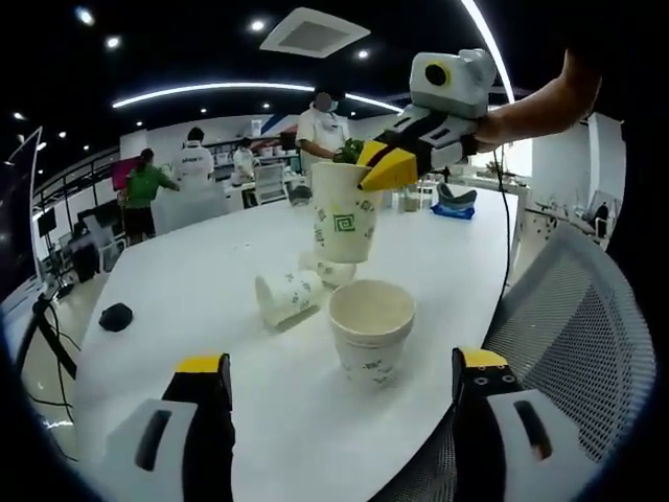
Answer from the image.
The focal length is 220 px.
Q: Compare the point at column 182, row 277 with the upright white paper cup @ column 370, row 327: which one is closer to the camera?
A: upright white paper cup @ column 370, row 327
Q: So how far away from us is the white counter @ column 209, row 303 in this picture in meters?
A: 0.351
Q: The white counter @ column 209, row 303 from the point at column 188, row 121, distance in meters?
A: 5.253
